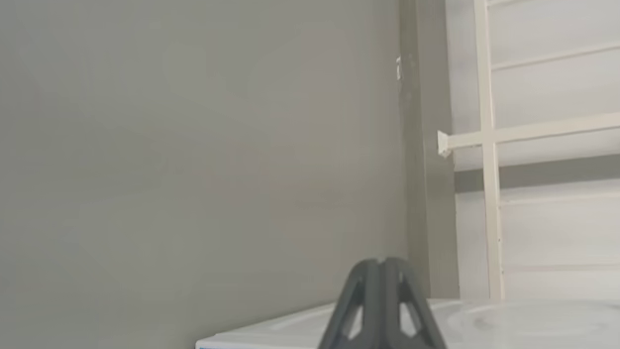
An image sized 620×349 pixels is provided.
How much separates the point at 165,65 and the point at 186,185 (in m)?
0.162

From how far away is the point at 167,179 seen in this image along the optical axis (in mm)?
665

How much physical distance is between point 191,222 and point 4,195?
0.226m

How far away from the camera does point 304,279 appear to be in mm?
857

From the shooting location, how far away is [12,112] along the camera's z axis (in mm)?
527

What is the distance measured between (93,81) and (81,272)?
21.5 centimetres

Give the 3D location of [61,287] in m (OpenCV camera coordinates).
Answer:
(-0.254, 0.117, 0.543)

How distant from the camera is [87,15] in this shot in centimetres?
60.4

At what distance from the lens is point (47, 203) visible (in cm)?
54.4

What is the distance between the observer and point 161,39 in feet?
2.242

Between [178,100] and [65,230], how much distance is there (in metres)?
0.225

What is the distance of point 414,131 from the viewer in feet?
3.860

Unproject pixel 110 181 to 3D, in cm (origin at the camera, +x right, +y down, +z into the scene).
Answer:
(-22.7, 0.9, 60.2)

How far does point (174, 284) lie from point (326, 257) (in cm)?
33.1

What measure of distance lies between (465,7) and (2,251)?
1153mm

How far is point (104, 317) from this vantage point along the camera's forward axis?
576 millimetres

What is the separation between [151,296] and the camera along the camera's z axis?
627 millimetres

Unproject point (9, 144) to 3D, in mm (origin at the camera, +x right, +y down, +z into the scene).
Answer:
(-291, -29, 521)
